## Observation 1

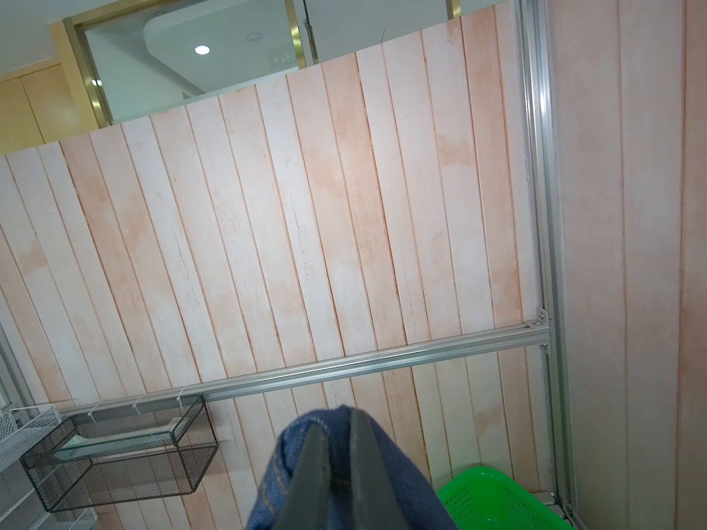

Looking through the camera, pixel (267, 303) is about 0.64 metres away.
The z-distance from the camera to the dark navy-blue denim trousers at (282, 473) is 0.09 metres.
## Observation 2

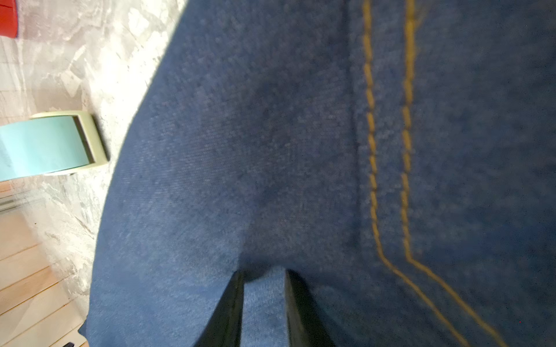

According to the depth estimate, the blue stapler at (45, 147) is 0.13 metres from the camera.
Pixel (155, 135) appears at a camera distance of 0.10 metres.
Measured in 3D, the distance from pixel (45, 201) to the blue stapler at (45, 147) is 0.33 metres.
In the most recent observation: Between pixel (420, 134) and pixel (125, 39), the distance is 0.15 metres.
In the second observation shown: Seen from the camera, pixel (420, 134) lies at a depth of 0.05 metres.
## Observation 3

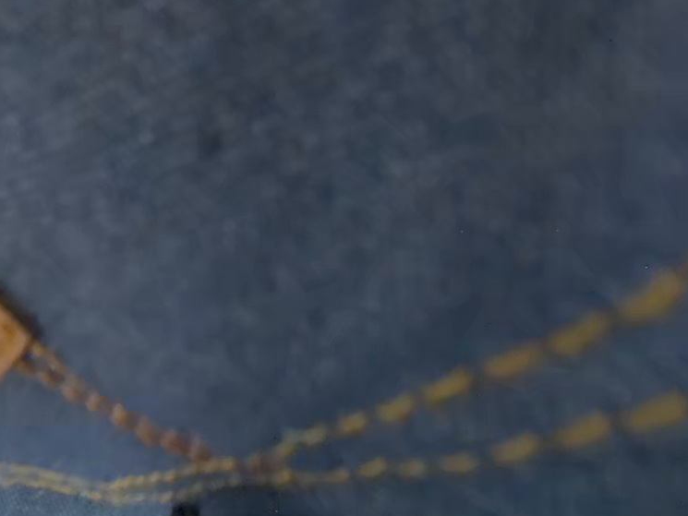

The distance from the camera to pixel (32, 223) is 0.07 metres.
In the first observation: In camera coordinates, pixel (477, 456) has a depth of 0.70 metres.
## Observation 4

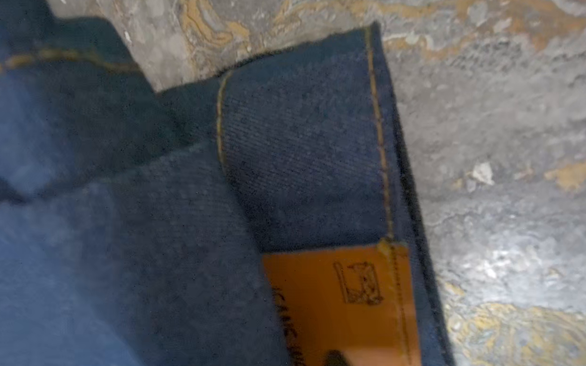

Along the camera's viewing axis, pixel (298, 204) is 0.10 metres out.
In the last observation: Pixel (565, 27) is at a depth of 0.10 metres.
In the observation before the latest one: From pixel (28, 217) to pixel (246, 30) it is 0.04 metres.
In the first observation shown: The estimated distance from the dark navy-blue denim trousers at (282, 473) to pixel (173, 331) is 0.69 metres.
